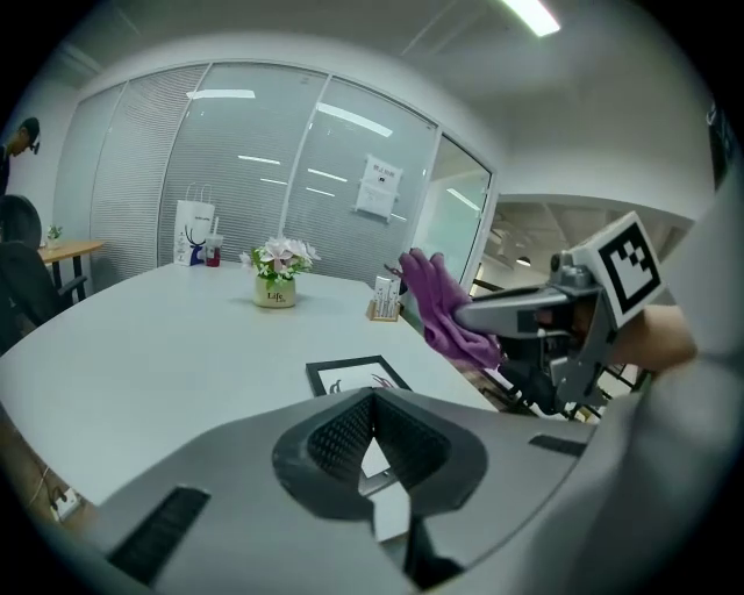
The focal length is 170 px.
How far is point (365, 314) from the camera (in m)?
0.586
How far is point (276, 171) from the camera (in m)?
1.066
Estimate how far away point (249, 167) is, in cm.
98.9
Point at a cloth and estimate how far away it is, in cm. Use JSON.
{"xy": [441, 308], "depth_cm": 17.2}
